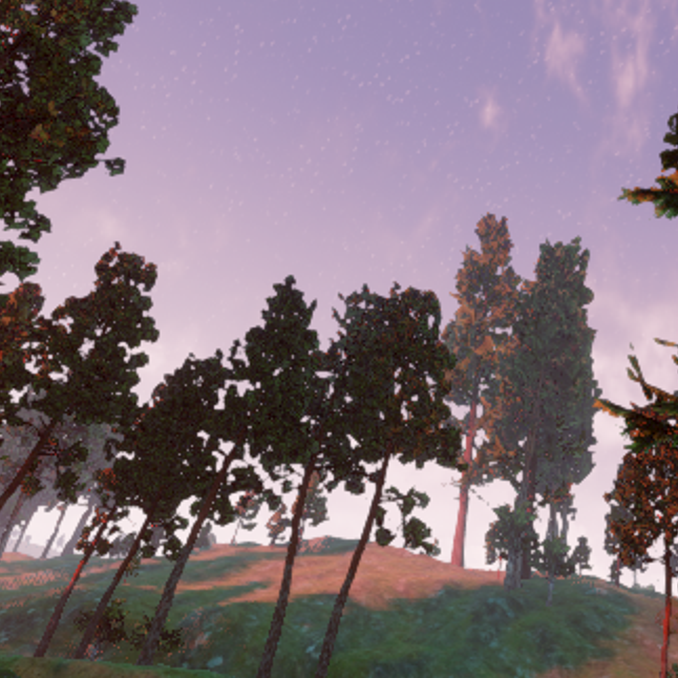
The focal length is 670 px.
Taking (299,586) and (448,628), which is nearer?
(448,628)

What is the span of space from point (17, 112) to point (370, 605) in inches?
2214

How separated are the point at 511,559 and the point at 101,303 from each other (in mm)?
51478

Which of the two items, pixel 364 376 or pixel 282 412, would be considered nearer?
pixel 282 412

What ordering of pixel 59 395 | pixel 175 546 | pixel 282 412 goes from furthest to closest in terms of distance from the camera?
pixel 175 546 → pixel 282 412 → pixel 59 395

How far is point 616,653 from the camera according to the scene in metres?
65.2

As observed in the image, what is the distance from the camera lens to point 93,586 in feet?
253

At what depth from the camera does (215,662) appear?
64817mm

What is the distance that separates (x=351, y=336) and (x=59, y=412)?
25.7 m

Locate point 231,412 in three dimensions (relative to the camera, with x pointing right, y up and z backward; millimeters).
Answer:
(-8037, -5433, -58789)

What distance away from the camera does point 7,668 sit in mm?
47606

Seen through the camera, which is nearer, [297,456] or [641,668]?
[297,456]

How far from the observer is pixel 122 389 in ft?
192

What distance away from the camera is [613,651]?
65580mm

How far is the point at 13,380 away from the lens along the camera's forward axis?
56.5 metres

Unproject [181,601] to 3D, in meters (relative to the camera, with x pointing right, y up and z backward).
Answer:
(-14.59, -25.36, -76.24)

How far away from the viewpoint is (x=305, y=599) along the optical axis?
76.5m

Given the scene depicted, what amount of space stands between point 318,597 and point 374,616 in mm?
7016

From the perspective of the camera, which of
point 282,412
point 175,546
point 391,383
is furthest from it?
point 391,383

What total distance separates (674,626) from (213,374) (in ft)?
181

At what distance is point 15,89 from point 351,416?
39.5m

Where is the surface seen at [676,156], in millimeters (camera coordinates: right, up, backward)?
(17963, 9683, -32182)

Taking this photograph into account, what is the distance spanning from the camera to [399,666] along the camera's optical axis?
6250 centimetres
